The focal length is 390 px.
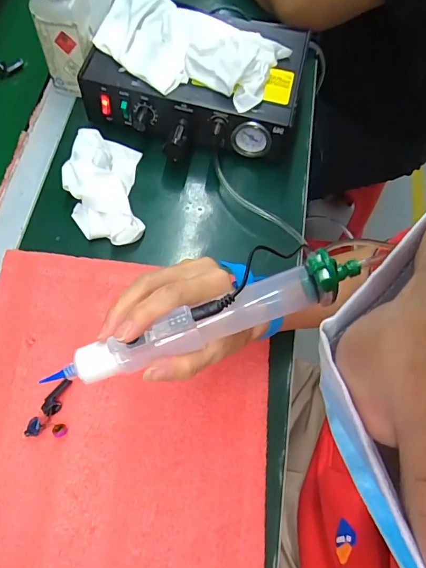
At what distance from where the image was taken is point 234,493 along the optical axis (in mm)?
317

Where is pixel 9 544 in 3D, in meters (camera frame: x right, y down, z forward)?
(-0.160, 0.205, 0.287)

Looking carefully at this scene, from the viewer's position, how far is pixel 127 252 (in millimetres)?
415

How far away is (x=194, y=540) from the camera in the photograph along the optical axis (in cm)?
29.8

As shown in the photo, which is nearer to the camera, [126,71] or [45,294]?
[45,294]

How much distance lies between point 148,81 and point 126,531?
43.6 cm

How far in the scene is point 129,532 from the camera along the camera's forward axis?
11.63 inches

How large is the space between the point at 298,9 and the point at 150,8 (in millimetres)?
207

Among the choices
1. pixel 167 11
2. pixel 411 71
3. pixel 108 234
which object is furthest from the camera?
pixel 411 71

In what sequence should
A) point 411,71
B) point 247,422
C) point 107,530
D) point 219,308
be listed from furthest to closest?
point 411,71 → point 247,422 → point 107,530 → point 219,308

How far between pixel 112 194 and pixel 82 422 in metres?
0.227

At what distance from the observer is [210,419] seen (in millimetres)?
342

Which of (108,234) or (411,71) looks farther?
(411,71)

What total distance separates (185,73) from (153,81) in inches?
1.41

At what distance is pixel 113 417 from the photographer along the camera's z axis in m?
0.334

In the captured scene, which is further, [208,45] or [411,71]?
[411,71]

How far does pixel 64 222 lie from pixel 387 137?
0.672m

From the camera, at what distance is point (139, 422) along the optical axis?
13.16 inches

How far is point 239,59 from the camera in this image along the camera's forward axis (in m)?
0.421

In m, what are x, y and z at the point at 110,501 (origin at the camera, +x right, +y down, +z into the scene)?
(-0.084, 0.179, 0.304)

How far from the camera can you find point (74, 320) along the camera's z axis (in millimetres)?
371

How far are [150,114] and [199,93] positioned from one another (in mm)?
58

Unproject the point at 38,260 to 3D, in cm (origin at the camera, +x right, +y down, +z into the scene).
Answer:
(-17.4, -2.2, 39.1)
